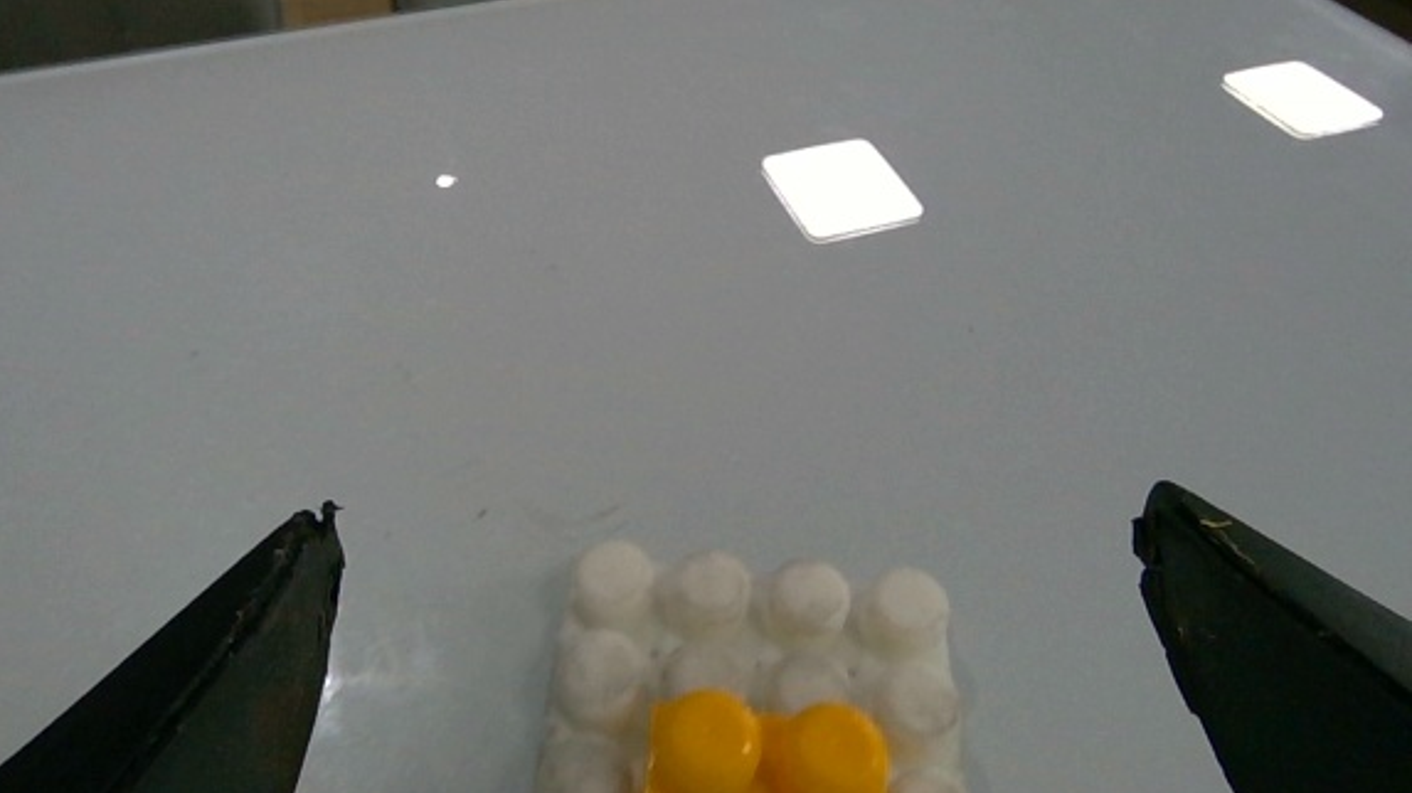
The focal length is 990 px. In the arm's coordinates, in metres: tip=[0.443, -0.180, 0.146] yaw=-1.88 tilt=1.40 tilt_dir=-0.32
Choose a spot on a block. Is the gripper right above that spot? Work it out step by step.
Block: pixel (765, 776)
Spot straight below the gripper: below the image
Error right in the image: about 0.038 m
Error up in the image: about 0.047 m
Image right, in the arm's axes = (cos(yaw), sin(yaw)) = (cos(-1.88), sin(-1.88)) = (-0.304, -0.953)
Image up, in the arm's axes = (-sin(yaw), cos(yaw)) = (0.953, -0.304)
Move = error right * image right + error up * image up = 0.038 * (-0.304, -0.953) + 0.047 * (0.953, -0.304) = (0.033, -0.051) m
Goal = tip + move = (0.443, -0.180) + (0.033, -0.051) = (0.476, -0.231) m
Distance to move = sqrt(0.033^2 + (-0.051)^2) = 0.061 m
Lined up (within 0.02 m)? 0.061 >= 0.02, so no
